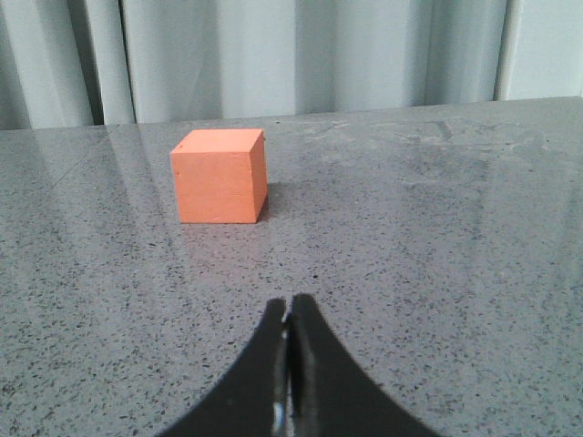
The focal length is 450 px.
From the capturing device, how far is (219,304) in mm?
261

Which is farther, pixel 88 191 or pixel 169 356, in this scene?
pixel 88 191

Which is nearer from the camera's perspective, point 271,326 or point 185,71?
point 271,326

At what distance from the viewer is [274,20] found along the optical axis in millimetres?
603

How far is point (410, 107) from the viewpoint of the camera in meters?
0.65

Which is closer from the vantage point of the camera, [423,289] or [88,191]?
[423,289]

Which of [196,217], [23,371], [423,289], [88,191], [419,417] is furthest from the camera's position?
[88,191]

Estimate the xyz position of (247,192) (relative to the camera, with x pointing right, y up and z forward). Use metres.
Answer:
(-0.031, 0.012, 0.339)

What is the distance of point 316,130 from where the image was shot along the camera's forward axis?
575 mm

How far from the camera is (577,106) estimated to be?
60.6cm

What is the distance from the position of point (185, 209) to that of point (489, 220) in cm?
23.1

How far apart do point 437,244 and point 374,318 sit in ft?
0.31

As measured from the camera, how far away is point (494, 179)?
40.5cm

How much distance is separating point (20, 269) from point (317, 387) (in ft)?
0.97

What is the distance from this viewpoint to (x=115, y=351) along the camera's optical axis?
23.0cm

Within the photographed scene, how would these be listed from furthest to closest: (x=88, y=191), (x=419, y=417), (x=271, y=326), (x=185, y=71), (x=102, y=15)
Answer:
(x=185, y=71)
(x=102, y=15)
(x=88, y=191)
(x=419, y=417)
(x=271, y=326)

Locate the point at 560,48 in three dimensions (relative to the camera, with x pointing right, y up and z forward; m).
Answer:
(0.376, 0.220, 0.624)

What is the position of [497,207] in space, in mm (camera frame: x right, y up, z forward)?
(165, 1, 356)

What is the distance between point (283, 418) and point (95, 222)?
0.34 meters

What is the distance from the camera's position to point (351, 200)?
1.251ft

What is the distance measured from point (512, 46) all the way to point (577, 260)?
17.56 inches

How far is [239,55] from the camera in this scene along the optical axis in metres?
0.63

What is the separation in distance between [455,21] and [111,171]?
495 millimetres
